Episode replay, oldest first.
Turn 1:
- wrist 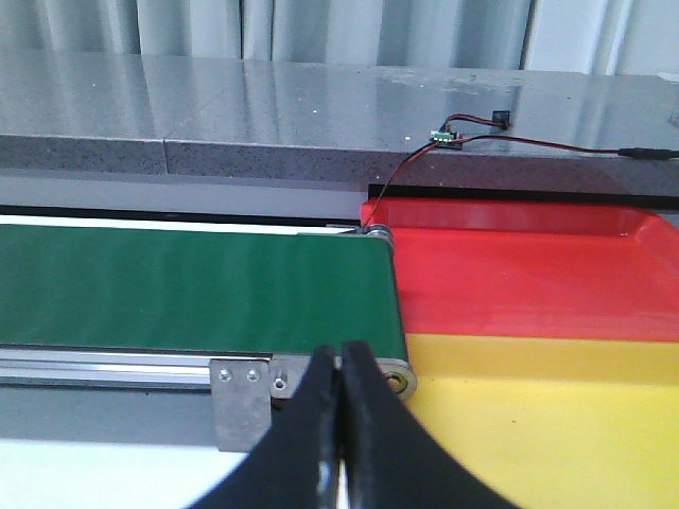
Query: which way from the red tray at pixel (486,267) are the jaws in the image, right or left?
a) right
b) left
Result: b) left
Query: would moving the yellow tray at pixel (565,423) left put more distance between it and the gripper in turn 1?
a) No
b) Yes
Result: a) No
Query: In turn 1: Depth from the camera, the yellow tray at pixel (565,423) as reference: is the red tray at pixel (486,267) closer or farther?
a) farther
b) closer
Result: a) farther
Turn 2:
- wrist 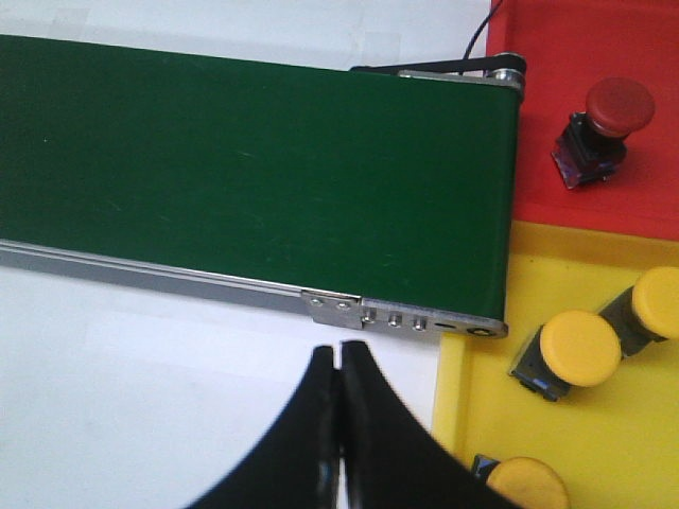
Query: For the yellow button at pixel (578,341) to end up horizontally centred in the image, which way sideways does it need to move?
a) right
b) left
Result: b) left
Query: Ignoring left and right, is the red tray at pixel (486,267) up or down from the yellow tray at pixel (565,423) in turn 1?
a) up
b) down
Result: a) up
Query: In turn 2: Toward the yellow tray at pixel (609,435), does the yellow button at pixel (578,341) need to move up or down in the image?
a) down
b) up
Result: a) down
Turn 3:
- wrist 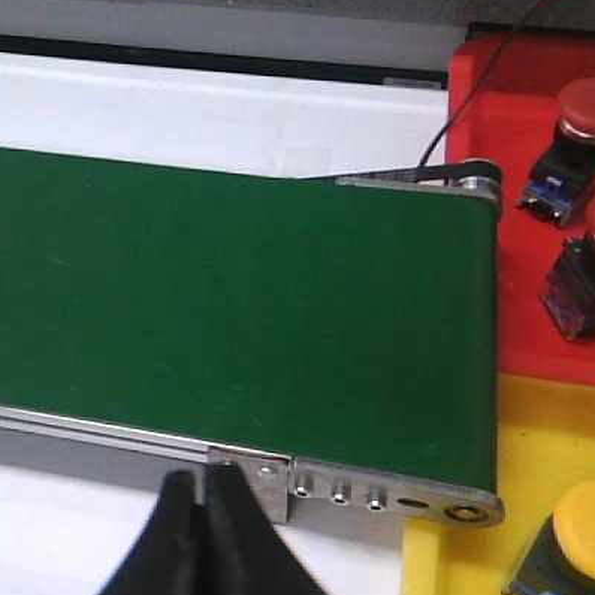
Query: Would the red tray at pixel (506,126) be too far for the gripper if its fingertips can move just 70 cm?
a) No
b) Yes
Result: a) No
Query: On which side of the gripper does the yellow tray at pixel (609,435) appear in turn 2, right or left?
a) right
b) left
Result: a) right
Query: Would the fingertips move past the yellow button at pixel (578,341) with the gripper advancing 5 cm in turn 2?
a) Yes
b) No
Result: b) No
